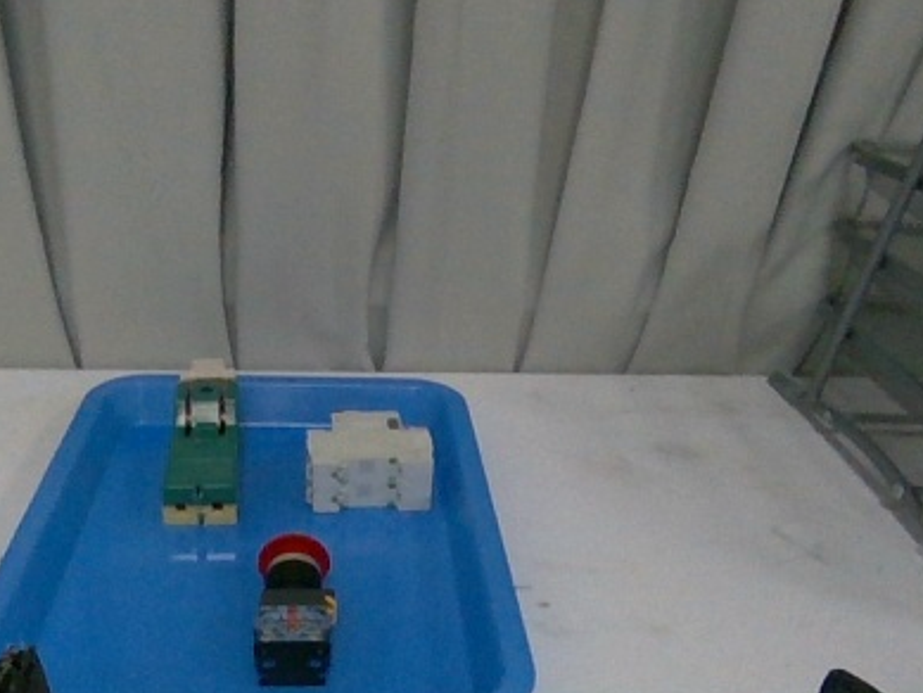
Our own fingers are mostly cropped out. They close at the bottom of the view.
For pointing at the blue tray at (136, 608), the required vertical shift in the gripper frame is down.
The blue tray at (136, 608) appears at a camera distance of 0.516 m.
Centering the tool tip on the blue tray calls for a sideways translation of 0.113 m left.
